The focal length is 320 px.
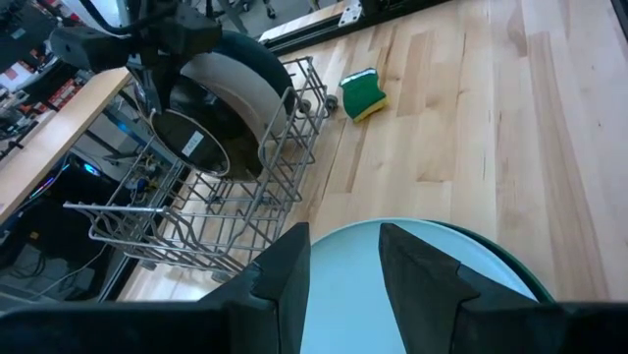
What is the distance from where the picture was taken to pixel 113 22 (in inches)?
13.11

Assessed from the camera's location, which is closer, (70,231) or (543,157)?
(543,157)

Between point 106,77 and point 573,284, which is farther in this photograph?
point 106,77

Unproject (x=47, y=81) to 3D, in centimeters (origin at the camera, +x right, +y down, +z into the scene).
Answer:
(-208.1, -76.8, 243.0)

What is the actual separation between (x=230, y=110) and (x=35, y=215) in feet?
7.30

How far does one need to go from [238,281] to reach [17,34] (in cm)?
330.9

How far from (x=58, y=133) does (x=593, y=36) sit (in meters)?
2.35

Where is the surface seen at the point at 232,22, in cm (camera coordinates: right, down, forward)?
(-89.4, -167.1, 333.6)

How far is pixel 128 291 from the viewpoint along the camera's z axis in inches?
21.51

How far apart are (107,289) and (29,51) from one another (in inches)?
110.24

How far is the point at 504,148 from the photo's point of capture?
37.1 centimetres

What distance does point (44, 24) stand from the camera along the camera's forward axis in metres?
2.45

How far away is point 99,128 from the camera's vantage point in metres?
2.87

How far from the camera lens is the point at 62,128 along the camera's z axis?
6.057ft

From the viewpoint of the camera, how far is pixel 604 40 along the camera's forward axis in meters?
0.39

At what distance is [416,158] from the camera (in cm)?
42.3

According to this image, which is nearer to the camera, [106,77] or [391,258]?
[391,258]

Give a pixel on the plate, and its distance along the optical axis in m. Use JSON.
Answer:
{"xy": [462, 251], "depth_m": 0.282}
